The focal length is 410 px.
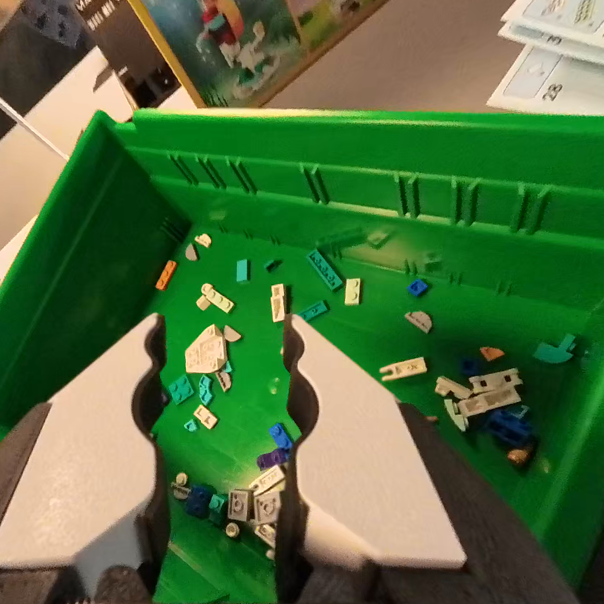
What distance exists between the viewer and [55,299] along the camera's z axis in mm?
238

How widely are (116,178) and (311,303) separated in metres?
0.153

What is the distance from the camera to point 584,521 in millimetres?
147

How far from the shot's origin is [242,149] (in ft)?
0.728

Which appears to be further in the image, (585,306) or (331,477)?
(585,306)

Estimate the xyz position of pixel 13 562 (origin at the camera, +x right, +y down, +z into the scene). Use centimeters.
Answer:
(-4.3, 3.9, 5.0)

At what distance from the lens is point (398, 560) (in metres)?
0.061

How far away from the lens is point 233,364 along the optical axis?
0.262 meters

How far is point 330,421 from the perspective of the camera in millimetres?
89

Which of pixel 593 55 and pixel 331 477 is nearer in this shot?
pixel 331 477

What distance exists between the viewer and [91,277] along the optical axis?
0.844 ft

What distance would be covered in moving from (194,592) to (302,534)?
0.413 ft

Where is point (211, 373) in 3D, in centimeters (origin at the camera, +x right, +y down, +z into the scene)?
(-6.3, 4.8, 26.3)

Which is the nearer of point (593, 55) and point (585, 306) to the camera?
point (585, 306)

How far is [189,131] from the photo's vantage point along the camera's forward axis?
0.225 meters

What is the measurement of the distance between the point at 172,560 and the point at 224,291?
0.176 meters
